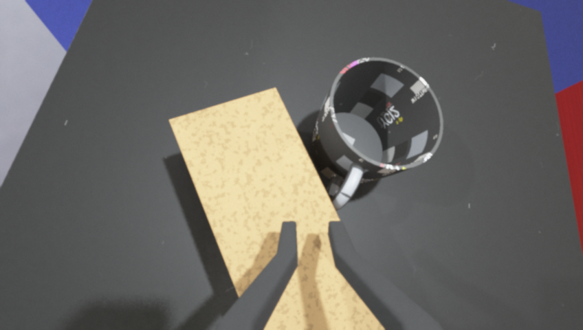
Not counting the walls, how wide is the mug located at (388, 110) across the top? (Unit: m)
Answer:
0.080 metres
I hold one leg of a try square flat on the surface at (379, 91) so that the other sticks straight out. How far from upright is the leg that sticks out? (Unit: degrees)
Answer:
85°
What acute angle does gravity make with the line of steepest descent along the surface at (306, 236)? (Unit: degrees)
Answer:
90°
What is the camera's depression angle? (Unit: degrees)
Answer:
69°
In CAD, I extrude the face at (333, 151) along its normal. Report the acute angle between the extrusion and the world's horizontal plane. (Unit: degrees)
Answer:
4°
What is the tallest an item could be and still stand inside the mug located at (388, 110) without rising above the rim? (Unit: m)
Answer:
0.071 metres
